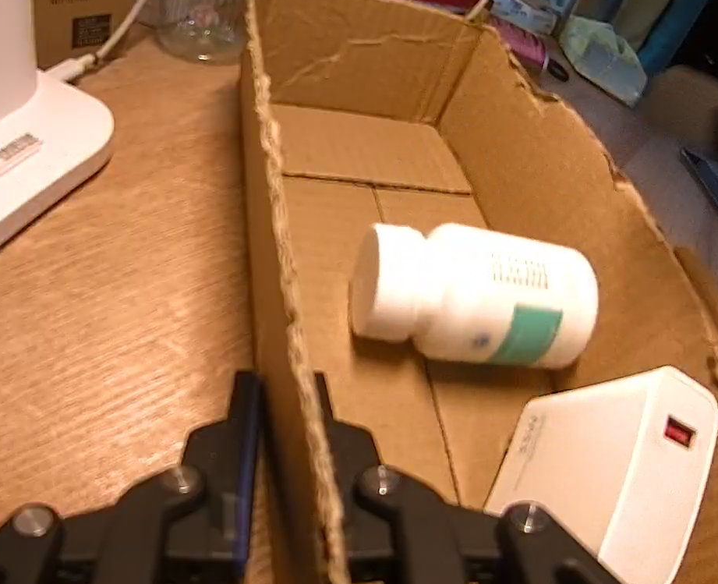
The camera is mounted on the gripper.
distance camera to the point at x=583, y=370 (inches) = 6.3
camera-to-point at x=231, y=401 distance (inches) = 4.1
farther one between the point at x=364, y=270 and the point at x=335, y=561 = point at x=364, y=270
farther of the point at x=389, y=543 and the point at x=459, y=456 = point at x=459, y=456
spatial distance the point at x=231, y=401 to the point at x=364, y=270 (inches) = 2.4
depth at the point at x=647, y=468 (inches) = 3.2
Euclidean the point at x=459, y=456–the point at x=583, y=370 (inches) = 2.3
